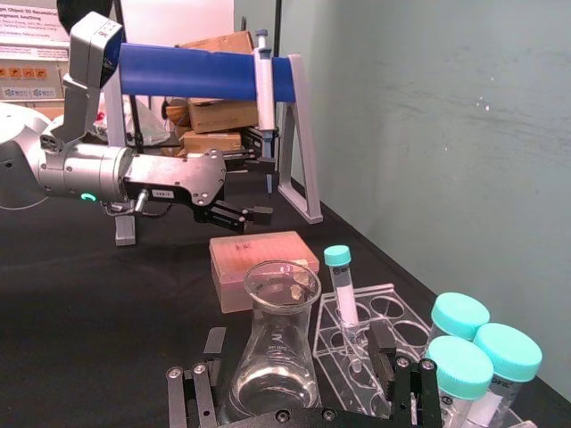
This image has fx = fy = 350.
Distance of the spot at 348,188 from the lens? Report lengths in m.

The depth is 1.304 m.

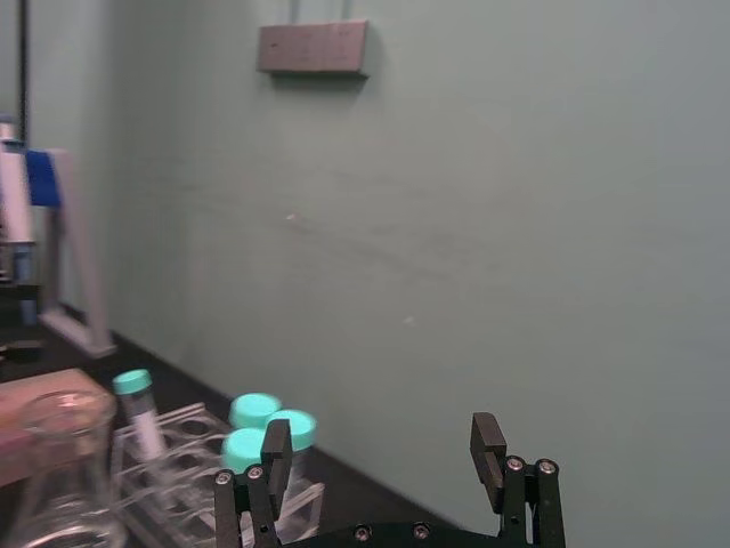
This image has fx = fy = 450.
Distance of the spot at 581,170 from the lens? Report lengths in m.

The depth is 0.656 m.

